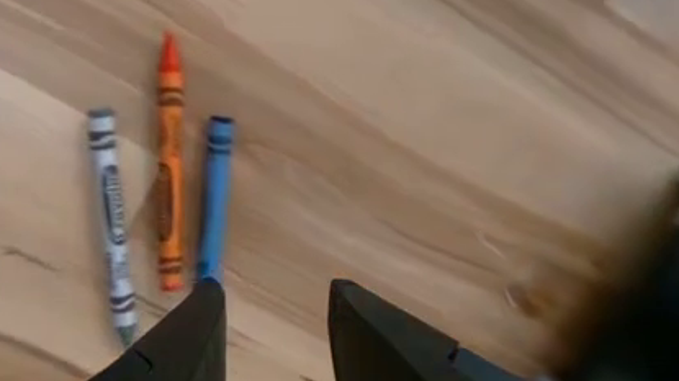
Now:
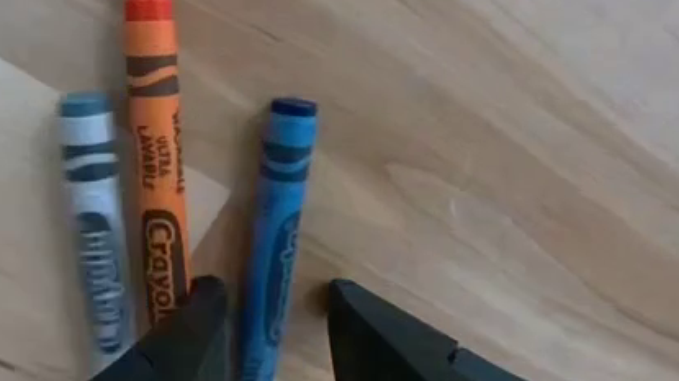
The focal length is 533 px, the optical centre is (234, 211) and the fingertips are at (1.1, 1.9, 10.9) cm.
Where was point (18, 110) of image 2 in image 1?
[64, 120]
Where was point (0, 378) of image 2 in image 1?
[43, 272]
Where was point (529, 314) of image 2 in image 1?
[345, 235]
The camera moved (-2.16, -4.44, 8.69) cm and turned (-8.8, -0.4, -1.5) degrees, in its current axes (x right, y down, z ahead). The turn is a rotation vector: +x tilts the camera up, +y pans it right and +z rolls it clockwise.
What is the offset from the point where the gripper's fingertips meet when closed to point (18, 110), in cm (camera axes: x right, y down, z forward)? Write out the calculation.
Match in image 1: (64, 120)
Lens distortion: small
Without the rotation = (64, 120) rotated by (8.8, 0.4, 1.5) degrees = (65, 28)
Disparity in y = 28 - 110 = -82 px
Pixels from centre = 28 - 211 = -183 px
Depth = (focal length * move down - pixels from centre * move ahead) / disparity = (533 * (-4.44) - (-183) * 8.69) / (-82) = (-2366.52 - (-1590.27)) / (-82) = -776.25 / (-82) = 9.5 cm
Right of the camera = (x - centre x) * depth / focal length = (18 - 234) * 9.5 / 533 = -3.8 cm
Down from the camera = (y - centre y) * depth / focal length = (110 - 211) * 9.5 / 533 = -1.8 cm
Offset = (right, down, depth) - fingertips = (-3.8, -1.8, 9.5) - (1.1, 1.9, 10.9) = (-4.9, -3.7, -1.4) cm
Between the fingers? no
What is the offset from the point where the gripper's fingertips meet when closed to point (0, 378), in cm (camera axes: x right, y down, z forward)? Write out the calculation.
Match in image 1: (43, 272)
Lens distortion: small
Without the rotation = (43, 272) rotated by (8.8, 0.4, 1.5) degrees = (48, 185)
Disparity in y = 185 - 378 = -193 px
Pixels from centre = 185 - 211 = -26 px
Depth = (focal length * move down - pixels from centre * move ahead) / disparity = (533 * (-4.44) - (-26) * 8.69) / (-193) = (-2366.52 - (-225.94)) / (-193) = -2140.58 / (-193) = 11.1 cm
Right of the camera = (x - centre x) * depth / focal length = (0 - 234) * 11.1 / 533 = -4.9 cm
Down from the camera = (y - centre y) * depth / focal length = (378 - 211) * 11.1 / 533 = 3.5 cm
Offset = (right, down, depth) - fingertips = (-4.9, 3.5, 11.1) - (1.1, 1.9, 10.9) = (-6.0, 1.6, 0.2) cm
Between the fingers? no
